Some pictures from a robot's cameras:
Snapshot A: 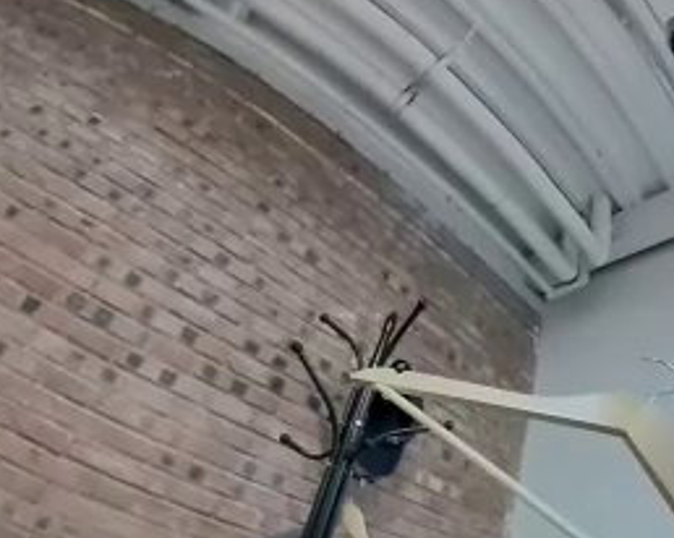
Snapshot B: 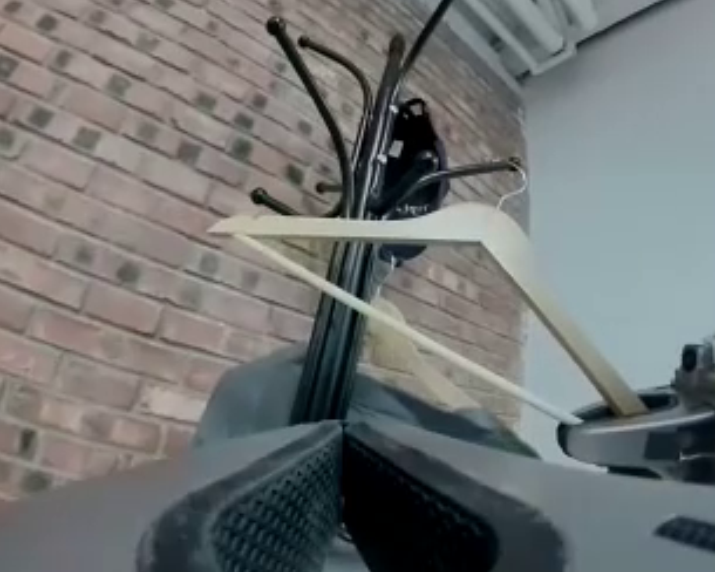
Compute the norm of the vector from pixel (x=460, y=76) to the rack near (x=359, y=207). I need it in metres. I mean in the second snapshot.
roughly 1.07 meters
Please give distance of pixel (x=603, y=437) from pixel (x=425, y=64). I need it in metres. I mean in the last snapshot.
roughly 1.16 meters
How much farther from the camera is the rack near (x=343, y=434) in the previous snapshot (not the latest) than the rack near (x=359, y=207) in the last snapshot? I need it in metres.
0.34 meters
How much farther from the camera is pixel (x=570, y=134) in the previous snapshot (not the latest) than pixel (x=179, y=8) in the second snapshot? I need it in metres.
1.00 meters
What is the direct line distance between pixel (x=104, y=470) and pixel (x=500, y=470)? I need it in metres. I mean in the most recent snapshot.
roughly 0.60 meters
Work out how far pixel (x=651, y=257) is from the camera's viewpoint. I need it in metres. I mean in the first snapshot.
roughly 1.51 meters
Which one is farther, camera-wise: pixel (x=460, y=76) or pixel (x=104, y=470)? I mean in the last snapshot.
pixel (x=460, y=76)
